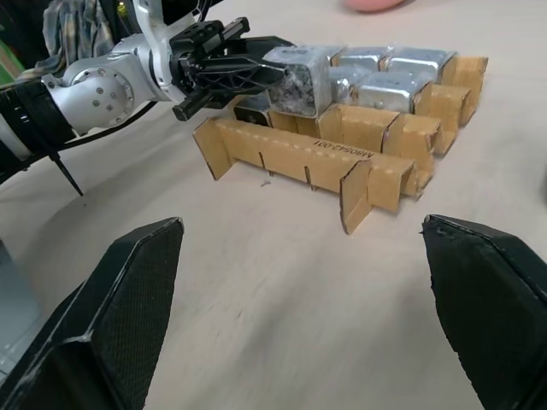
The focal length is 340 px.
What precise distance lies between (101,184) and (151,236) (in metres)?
0.30

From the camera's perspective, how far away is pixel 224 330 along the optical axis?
0.629 feet

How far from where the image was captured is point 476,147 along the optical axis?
0.24 m

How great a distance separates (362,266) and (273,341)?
0.07 metres

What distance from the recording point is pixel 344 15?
49.6cm

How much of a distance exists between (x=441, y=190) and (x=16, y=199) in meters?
0.41

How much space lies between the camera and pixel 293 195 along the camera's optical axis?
0.26 meters

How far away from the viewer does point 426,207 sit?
215 millimetres

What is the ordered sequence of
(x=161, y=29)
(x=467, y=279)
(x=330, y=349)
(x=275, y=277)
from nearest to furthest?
(x=467, y=279), (x=330, y=349), (x=275, y=277), (x=161, y=29)

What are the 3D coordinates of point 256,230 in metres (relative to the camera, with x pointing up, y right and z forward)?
(-0.018, -0.009, 0.241)

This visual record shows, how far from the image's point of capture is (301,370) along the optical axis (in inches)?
6.50

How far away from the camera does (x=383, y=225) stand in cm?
21.4

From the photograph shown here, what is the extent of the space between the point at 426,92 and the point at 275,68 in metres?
0.11

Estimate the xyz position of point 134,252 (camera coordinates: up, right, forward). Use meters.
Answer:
(-0.010, -0.028, 0.071)

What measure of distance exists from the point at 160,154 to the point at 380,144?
8.78 inches

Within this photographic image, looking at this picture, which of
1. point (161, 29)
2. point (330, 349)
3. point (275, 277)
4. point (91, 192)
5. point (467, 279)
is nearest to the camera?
point (467, 279)

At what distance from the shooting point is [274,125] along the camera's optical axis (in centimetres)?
26.5

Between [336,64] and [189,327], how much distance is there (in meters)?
0.24

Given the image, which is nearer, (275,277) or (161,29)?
(275,277)

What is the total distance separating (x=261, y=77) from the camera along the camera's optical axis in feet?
0.77

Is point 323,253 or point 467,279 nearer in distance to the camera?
point 467,279

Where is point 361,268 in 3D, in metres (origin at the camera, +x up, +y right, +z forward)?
(-0.037, 0.054, 0.196)

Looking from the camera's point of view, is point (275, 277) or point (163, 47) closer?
point (275, 277)
